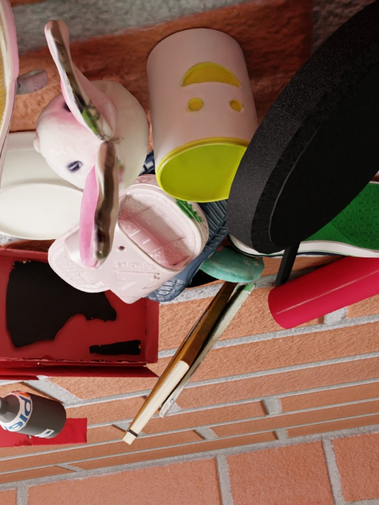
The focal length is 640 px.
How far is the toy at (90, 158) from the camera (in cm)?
48.6
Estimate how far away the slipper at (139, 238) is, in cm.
61.0
